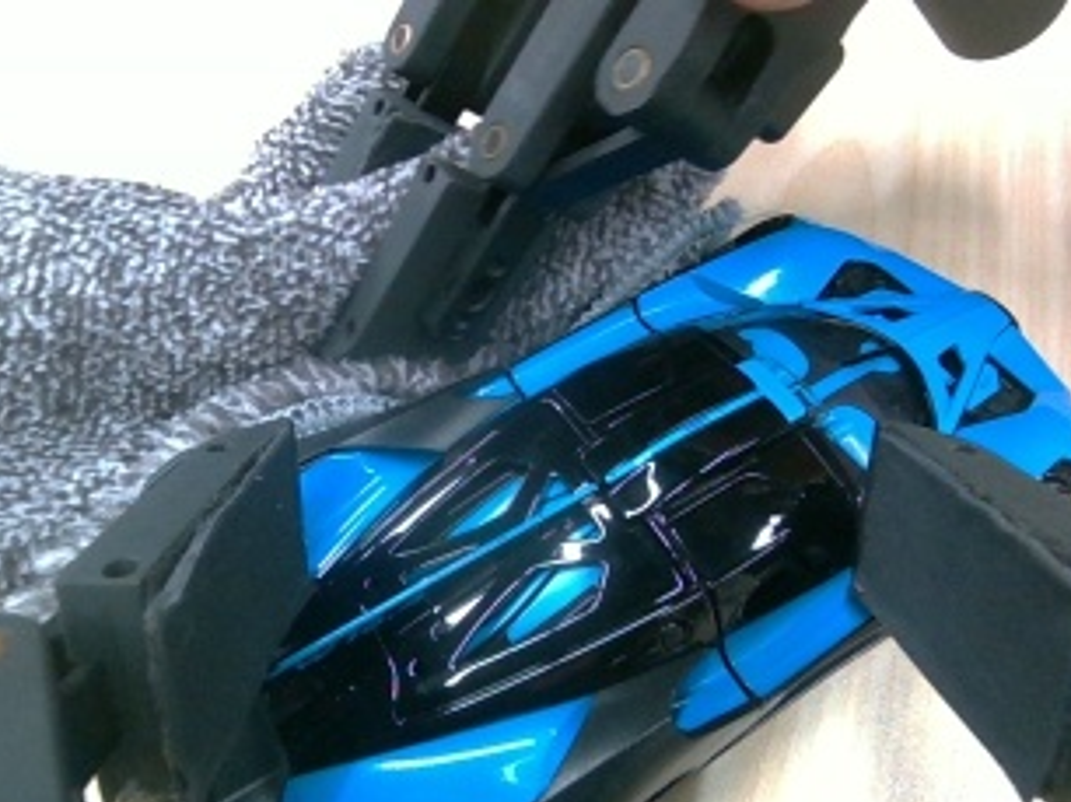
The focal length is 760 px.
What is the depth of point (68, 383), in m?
0.100
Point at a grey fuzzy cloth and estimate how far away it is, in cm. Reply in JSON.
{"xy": [36, 323], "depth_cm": 9.9}
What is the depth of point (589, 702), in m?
0.092
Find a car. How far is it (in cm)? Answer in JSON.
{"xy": [582, 523], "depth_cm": 9.9}
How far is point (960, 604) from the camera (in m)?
0.070
